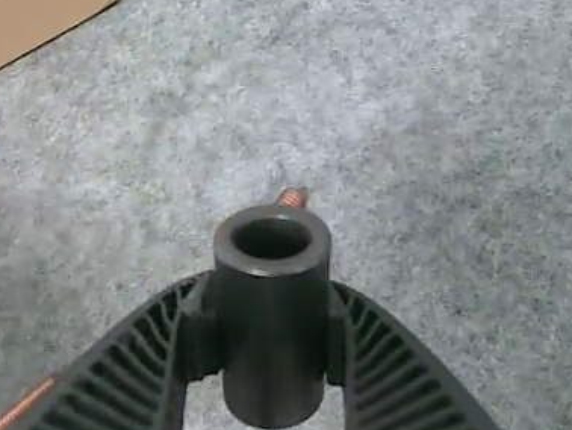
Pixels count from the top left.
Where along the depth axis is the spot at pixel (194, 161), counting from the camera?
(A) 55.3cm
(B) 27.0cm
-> (B)
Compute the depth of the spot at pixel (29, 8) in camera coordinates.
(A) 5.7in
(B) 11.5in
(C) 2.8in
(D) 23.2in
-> (B)
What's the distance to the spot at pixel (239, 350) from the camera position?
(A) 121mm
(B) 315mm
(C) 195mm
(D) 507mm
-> (A)
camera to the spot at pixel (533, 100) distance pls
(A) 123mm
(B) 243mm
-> (B)
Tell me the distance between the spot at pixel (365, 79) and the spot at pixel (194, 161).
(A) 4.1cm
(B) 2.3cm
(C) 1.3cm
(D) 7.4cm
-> (D)
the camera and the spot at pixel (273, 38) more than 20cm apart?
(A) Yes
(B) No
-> (A)
